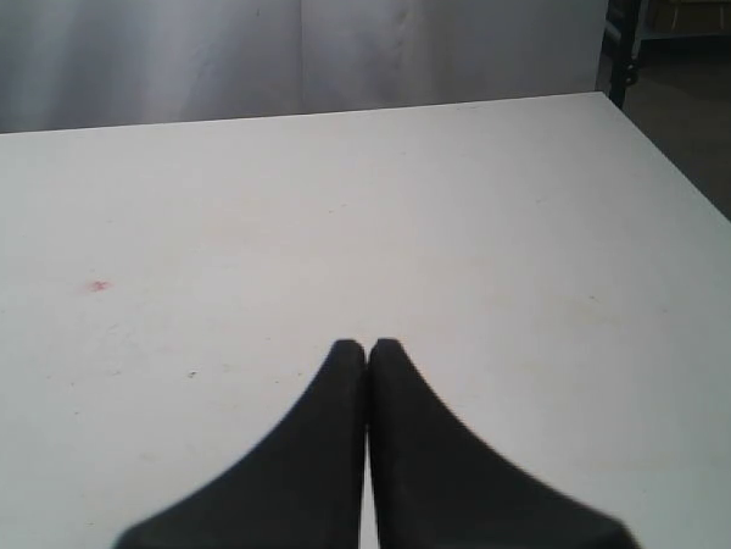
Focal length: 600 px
Is pixel x=395, y=480 less than 2.1 inches from the camera? Yes or no?
no
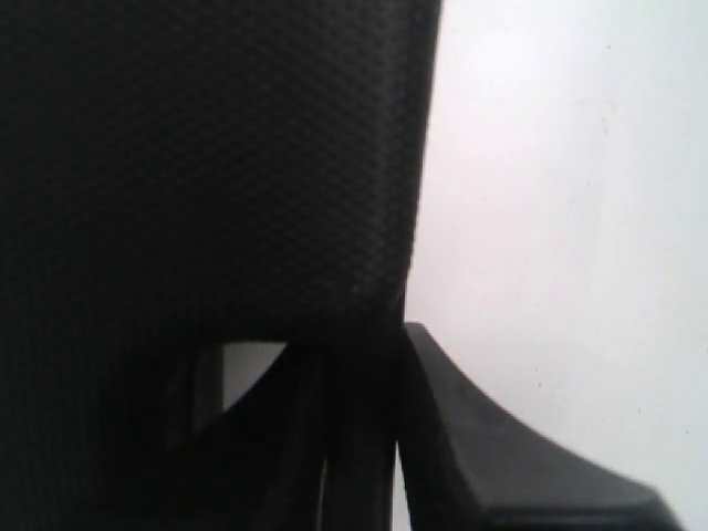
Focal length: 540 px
Is pixel x=454, y=293 less than 8 inches from the camera? Yes or no?
yes
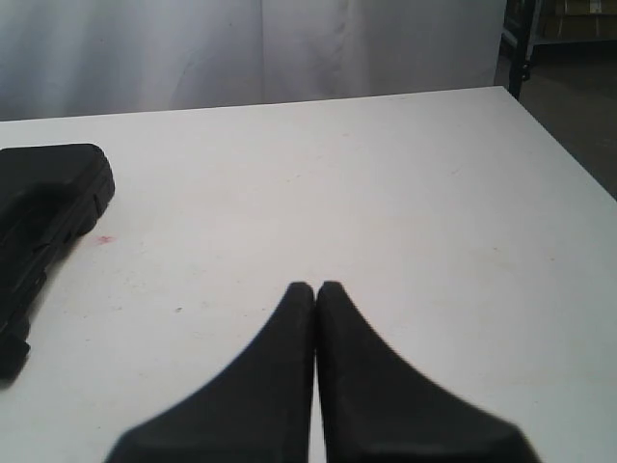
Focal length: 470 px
Is pixel x=594, y=361 less than 20 inches from the camera? Yes or no?
yes
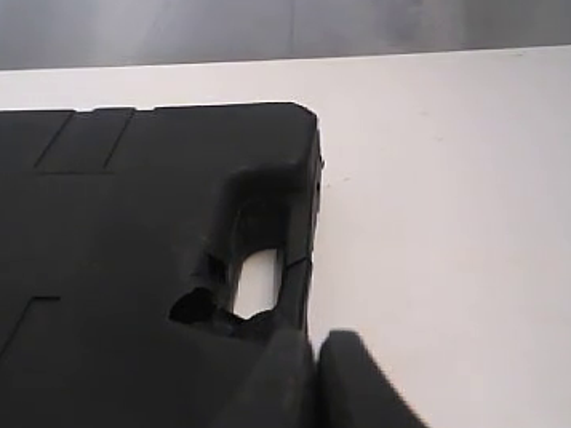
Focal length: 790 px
Is pixel x=231, y=58 less than 60 inches from the camera? Yes or no?
yes
